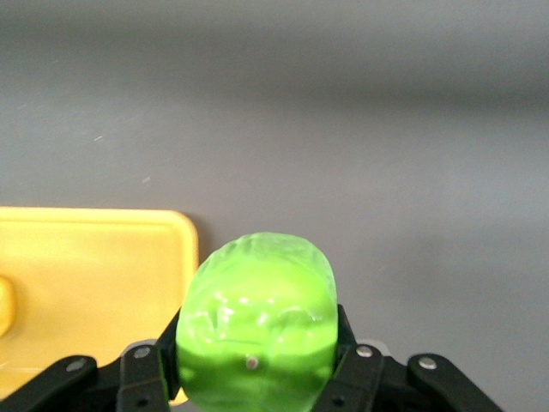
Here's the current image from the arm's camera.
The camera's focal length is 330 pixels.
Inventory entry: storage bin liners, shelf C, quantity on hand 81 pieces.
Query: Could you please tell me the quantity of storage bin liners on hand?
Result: The inventory entry lists 81 pieces on hand.
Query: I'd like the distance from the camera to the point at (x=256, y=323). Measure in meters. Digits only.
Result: 0.110
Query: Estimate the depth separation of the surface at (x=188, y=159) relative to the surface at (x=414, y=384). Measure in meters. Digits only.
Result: 0.322
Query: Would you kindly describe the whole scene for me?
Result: A shiny, bright green rounded object sits between black gripper parts at the bottom of the photo. To the left is part of a yellow, tray-like item with rounded corners. The background is a plain grey surface with a darker band near the top.
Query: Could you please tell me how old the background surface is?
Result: I'm sorry, but I can't tell the age of that surface from the photo.
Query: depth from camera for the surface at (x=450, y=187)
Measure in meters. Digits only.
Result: 0.425
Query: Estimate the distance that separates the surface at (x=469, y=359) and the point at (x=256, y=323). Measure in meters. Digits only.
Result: 0.473
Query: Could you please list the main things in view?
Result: A shiny green rounded object, a yellow tray-like item, and black gripper parts.
